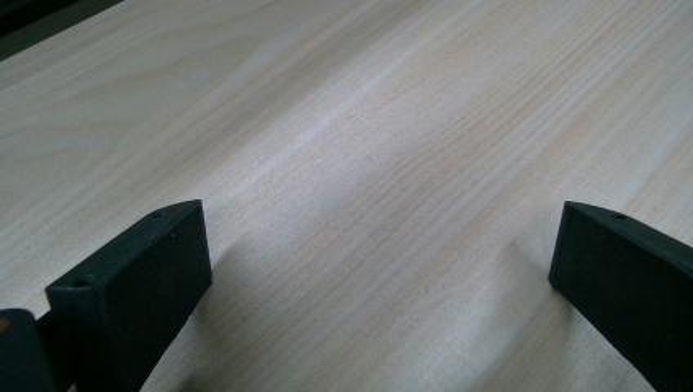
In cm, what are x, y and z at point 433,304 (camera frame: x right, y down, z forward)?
(3.6, 4.5, 14.7)

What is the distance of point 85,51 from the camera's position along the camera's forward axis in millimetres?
225

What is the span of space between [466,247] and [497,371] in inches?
1.99

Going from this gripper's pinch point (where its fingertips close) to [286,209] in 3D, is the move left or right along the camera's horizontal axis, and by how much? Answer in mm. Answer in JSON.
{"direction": "left", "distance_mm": 38}

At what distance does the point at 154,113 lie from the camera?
200 millimetres

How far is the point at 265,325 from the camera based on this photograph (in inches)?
5.66

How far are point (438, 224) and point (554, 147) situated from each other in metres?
0.07

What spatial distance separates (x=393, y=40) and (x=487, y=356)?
184mm

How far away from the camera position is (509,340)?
0.14 meters

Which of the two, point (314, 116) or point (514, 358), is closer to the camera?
point (514, 358)

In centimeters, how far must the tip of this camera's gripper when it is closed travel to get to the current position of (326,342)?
6.0

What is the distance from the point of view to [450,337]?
141 millimetres

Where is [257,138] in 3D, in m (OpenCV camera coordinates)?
(-0.048, -0.031, 0.190)

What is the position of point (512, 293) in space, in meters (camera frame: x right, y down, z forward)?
(0.069, 0.040, 0.147)

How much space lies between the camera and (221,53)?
0.722 ft

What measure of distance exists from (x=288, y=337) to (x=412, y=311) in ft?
0.17

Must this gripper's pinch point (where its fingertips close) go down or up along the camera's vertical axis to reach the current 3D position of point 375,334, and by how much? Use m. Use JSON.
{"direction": "down", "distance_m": 0.048}

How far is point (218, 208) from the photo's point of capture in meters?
0.17

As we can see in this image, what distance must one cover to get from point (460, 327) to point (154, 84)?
211 mm

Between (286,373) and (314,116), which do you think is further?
(314,116)

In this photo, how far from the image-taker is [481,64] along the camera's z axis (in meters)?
0.21

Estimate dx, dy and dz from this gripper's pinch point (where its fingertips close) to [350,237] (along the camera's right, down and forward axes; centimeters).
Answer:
(-0.8, 1.1, 4.9)

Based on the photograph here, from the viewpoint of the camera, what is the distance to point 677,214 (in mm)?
162

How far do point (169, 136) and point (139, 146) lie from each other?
16mm
